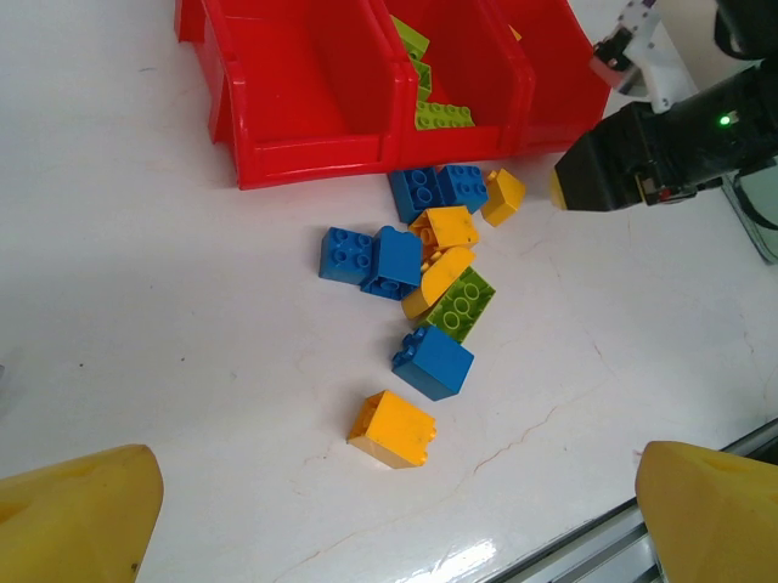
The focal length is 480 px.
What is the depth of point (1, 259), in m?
0.256
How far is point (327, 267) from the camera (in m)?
0.317
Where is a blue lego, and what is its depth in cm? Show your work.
Position in the image: (433, 363)
Endpoints: (415, 388), (451, 337)
Span in pixels = sqrt((451 - 415)^2 + (388 - 337)^2) = 62 px
Physical span: about 4.2 cm
Distance from the camera = focal length * physical span / span in pixels = 480 * 4.2 / 62 = 32.5 cm
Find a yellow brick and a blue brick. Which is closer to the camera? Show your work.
Yellow brick: pixel (395, 431), depth: about 28.3 cm
Blue brick: pixel (395, 272), depth: about 32.2 cm
Compare the depths: 28.3 < 32.2
Answer: yellow brick
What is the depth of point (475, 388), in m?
0.355
